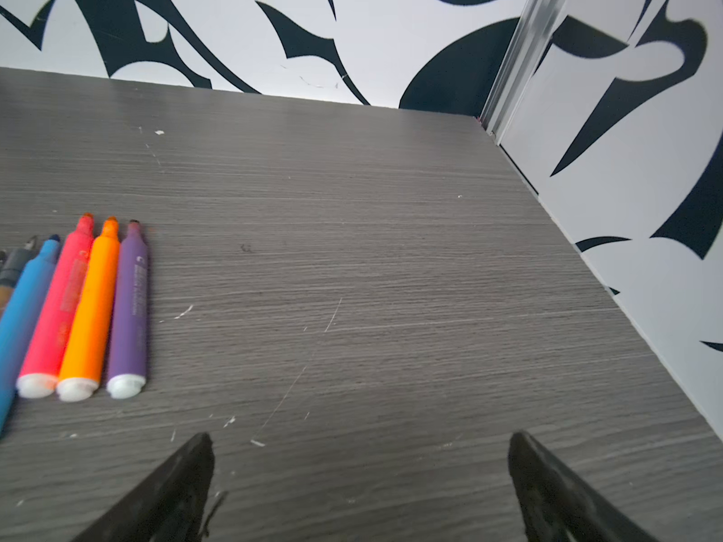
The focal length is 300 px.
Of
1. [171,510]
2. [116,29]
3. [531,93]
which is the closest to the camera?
[171,510]

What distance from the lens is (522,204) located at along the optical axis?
32.9 cm

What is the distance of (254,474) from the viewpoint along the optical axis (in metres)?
0.145

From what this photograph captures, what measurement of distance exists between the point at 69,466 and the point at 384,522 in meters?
0.144

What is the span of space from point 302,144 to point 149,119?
0.162m

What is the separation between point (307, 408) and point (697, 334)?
0.316 m

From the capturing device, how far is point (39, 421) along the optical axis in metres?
0.147

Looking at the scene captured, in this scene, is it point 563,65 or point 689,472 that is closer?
point 689,472

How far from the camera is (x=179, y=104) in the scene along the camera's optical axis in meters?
0.358

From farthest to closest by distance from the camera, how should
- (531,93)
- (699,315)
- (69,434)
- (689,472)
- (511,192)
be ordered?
(531,93) → (511,192) → (699,315) → (689,472) → (69,434)

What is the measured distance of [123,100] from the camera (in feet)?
1.144

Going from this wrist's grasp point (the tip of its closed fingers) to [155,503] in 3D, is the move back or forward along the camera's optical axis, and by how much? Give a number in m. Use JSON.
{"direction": "back", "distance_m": 0.036}

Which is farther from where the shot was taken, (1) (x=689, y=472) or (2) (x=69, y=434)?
(1) (x=689, y=472)

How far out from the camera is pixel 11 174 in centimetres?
25.0

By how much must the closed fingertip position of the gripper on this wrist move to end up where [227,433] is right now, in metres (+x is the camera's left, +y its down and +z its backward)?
(0.070, 0.025, -0.059)

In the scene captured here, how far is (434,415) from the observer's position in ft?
0.570

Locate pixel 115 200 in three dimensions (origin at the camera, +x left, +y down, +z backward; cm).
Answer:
(19.4, -5.2, -24.6)

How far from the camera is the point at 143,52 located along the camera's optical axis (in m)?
0.386

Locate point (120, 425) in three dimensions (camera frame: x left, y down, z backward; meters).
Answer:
(0.117, 0.070, -0.150)

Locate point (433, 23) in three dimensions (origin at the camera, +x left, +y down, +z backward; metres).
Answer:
(-0.094, -0.300, -0.395)

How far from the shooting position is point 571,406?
0.619ft

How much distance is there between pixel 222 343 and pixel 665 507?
261 mm

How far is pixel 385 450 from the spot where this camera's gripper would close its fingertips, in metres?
0.075

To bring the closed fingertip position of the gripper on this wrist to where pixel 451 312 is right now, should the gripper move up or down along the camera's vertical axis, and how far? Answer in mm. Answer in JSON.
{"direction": "up", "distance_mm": 22}

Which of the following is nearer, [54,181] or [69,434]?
[69,434]

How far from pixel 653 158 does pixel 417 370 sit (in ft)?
0.977

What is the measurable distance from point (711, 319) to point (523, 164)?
0.898 ft
